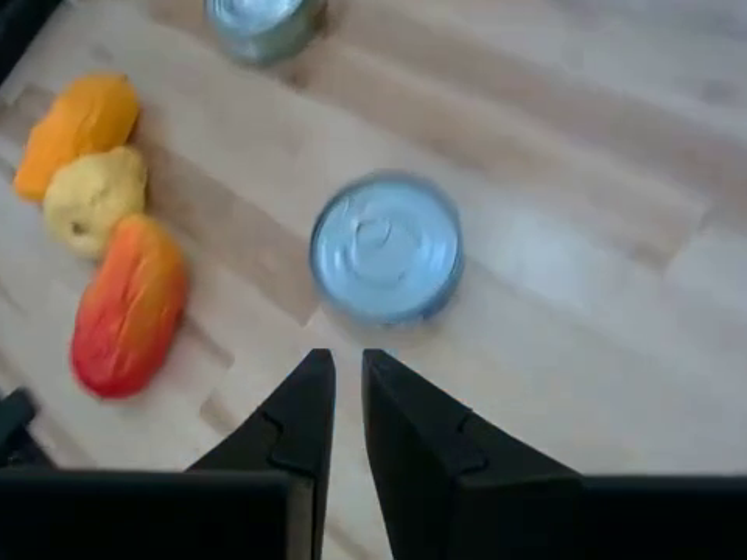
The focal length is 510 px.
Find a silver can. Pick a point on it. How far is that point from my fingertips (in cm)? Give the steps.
Where the fingertips would meet: pixel (347, 368), depth ~ 10.9 cm
Silver can: pixel (386, 255), depth ~ 28.4 cm
Forward = object depth - fingertip depth = 28.4 - 10.9 = 17.5 cm
Right of the fingertips ~ 3.9 cm
Down from the fingertips ~ -3.3 cm
Distance = sqrt(forward**2 + right**2 + down**2) = sqrt(17.5**2 + 3.9**2 + (-3.3)**2) = 18.2 cm
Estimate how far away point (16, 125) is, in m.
0.47
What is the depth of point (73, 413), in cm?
36.7
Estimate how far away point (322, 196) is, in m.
0.34
